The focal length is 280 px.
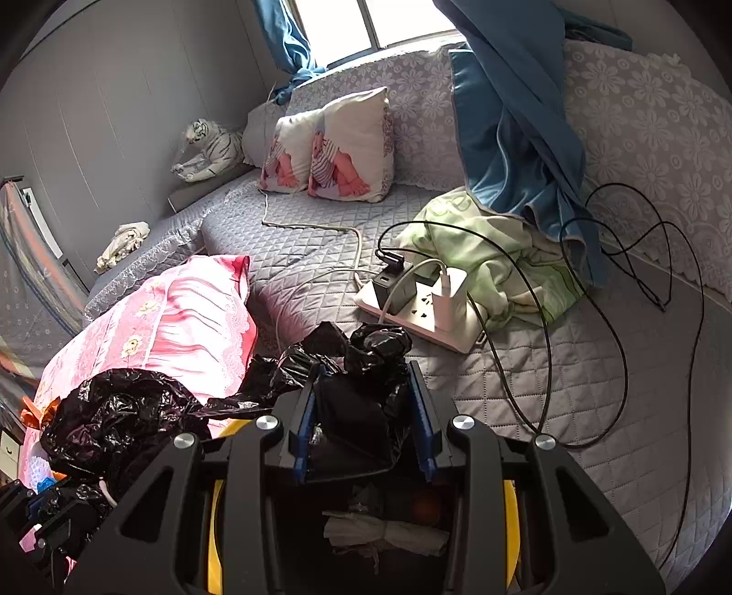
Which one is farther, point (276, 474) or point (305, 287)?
point (305, 287)

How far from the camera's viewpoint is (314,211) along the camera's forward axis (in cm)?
86.4

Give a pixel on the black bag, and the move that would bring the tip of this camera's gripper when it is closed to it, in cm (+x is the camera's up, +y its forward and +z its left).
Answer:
(366, 398), offset (-0.1, -3.0, 0.1)

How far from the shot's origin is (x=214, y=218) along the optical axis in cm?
114.0

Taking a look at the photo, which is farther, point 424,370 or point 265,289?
point 265,289

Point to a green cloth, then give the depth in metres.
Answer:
(494, 261), 0.376 metres

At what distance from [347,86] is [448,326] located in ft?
3.503

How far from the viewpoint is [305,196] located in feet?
3.318

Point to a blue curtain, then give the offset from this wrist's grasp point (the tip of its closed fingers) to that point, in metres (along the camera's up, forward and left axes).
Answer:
[517,119], offset (0.393, 0.291, -0.304)

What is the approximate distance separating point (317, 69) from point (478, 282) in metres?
1.674

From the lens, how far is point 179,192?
1.689 meters

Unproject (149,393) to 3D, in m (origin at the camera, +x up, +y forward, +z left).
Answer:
(-0.055, 0.119, 0.123)

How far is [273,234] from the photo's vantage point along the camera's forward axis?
785 millimetres

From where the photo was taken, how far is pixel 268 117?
4.915 ft

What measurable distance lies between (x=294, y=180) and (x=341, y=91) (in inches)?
17.26

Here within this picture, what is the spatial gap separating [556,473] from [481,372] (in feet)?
0.934

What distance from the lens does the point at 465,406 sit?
0.949ft

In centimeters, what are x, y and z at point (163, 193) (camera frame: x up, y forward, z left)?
(85.5, 175.7, 166.1)

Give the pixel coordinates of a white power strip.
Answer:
(426,311)

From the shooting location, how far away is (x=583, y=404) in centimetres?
24.0

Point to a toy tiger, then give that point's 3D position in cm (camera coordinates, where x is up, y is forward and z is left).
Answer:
(206, 151), at (111.8, 169.6, 122.1)
